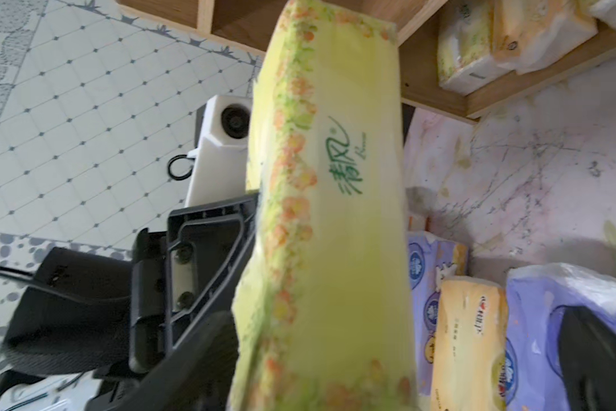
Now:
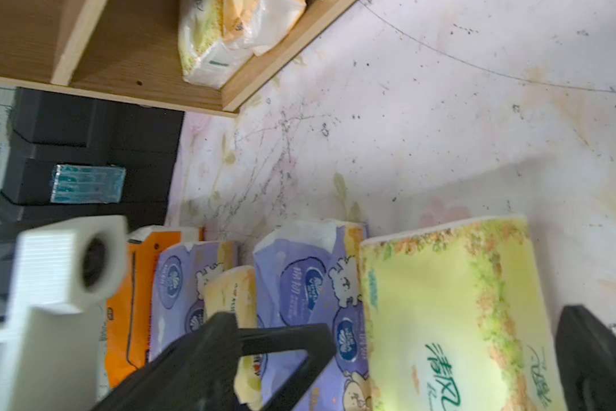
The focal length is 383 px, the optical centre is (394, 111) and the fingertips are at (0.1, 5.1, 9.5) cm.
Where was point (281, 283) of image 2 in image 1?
[549, 323]
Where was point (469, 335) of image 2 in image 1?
out of view
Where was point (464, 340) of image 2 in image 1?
out of view
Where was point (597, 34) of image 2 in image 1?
out of view
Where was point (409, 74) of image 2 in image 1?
out of view
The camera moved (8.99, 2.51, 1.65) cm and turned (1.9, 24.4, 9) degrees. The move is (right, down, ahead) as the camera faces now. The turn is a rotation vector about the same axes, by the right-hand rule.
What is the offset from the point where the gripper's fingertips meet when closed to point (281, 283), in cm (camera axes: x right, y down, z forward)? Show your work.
Same point in image 1: (549, 323)
Lens distortion: small
With the camera's turn undone = (549, 323) rotated by (-1.9, -24.4, -9) degrees = (409, 307)
Parallax in x = 409 - 281 = 128 px
Pixels from centre = 409 - 394 = 15 px
Depth = (focal length * move right - pixels from centre * move ahead) / parallax = (383 * 8.99 - 15 * 1.65) / 128 = (3443.17 - 24.75) / 128 = 3418.42 / 128 = 26.7 cm
Right of the camera ≈ -7.8 cm
Down from the camera ≈ 11.2 cm
Offset = (right, down, depth) - fingertips = (-7.8, 11.2, 26.7) - (0.1, 5.1, 9.5) = (-7.9, 6.1, 17.2) cm
If I closed now, would that point be between the fingertips? no
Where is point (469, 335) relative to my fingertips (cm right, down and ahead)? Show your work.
Same point in image 1: out of view, so can't triangulate
Estimated depth ≈ 16.8 cm
Right of the camera ≈ 3.3 cm
Down from the camera ≈ 9.2 cm
Offset = (right, down, depth) - fingertips = (3.3, 9.2, 16.8) - (0.1, 5.1, 9.5) = (3.2, 4.1, 7.3) cm
If I closed now, would that point be between the fingertips? no
